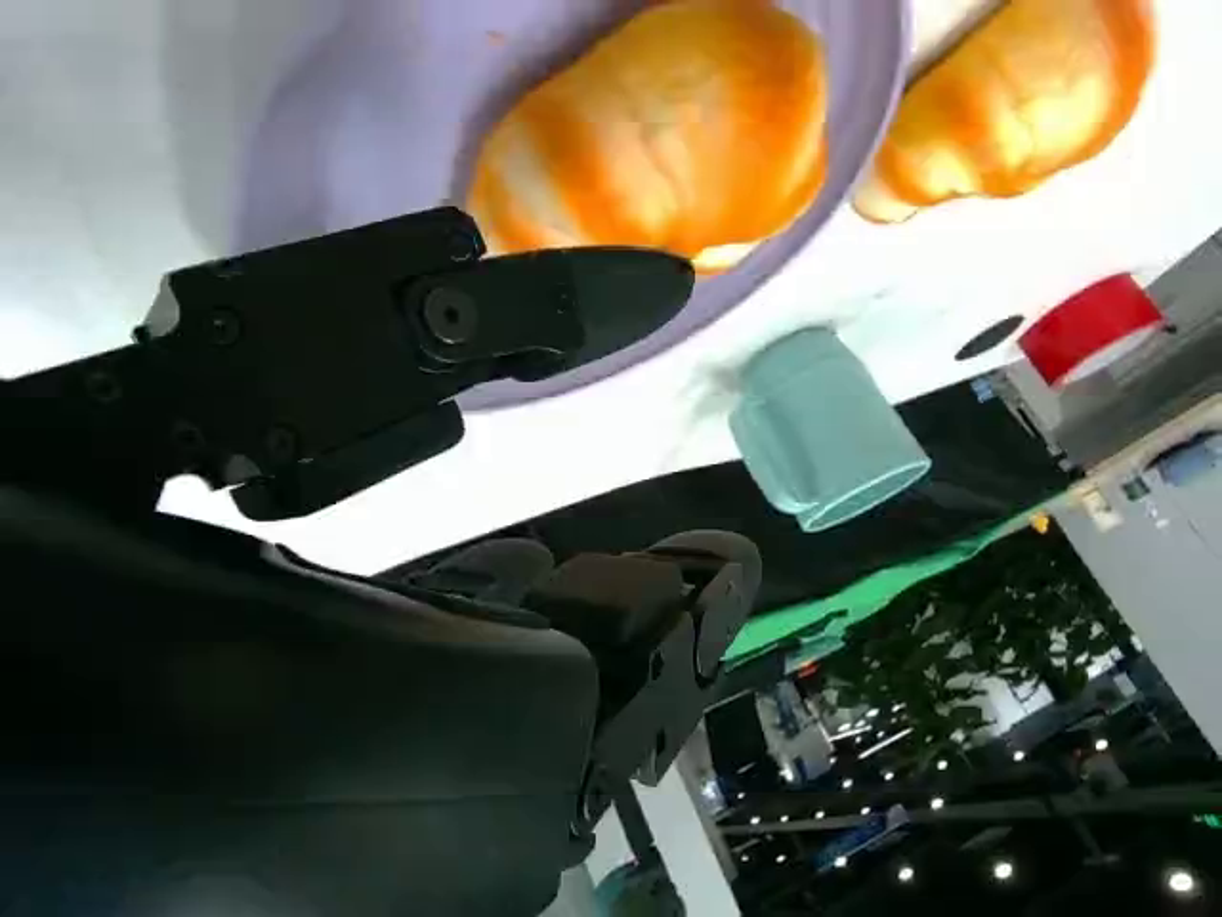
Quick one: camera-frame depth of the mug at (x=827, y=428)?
Approx. 39.7 cm.
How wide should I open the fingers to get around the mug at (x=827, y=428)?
Approx. 8.5 cm.
